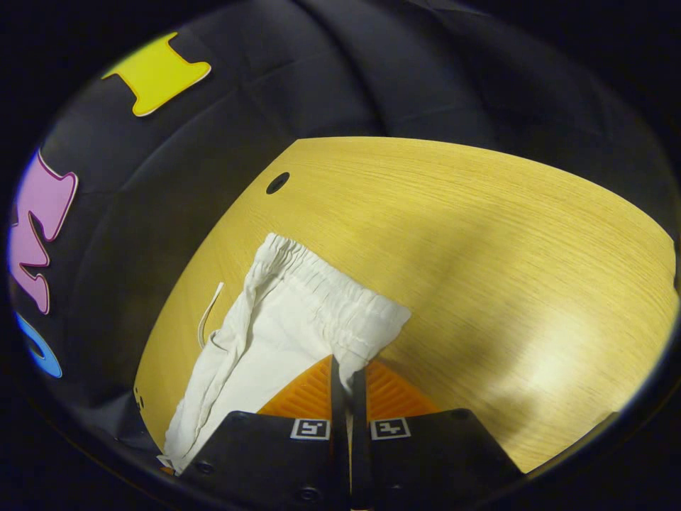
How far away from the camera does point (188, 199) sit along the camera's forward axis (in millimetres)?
396

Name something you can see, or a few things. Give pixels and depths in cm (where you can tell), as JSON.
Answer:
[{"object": "table", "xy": [489, 234]}, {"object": "thin drawstring", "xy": [217, 292], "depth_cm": 29.9}, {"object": "trousers", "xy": [262, 348], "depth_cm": 17.8}]

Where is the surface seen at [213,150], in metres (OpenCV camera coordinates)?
(-0.266, -0.251, 0.377)

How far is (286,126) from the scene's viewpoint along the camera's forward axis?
464mm

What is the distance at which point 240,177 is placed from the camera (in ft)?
1.52

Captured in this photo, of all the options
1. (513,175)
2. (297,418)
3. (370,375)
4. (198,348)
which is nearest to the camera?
(297,418)

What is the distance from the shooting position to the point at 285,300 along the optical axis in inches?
7.58

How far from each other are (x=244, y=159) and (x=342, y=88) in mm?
300

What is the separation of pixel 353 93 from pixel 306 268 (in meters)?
0.50

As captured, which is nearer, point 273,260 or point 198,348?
point 273,260

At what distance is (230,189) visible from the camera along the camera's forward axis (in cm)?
46.1

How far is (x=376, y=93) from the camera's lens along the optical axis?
381mm

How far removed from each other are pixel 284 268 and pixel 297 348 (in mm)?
82

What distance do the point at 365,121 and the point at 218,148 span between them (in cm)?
35.0

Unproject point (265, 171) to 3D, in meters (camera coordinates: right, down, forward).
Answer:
(-0.173, -0.222, 0.476)

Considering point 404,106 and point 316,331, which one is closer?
point 316,331

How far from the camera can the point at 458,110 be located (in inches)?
13.46

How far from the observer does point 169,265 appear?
43.0 cm
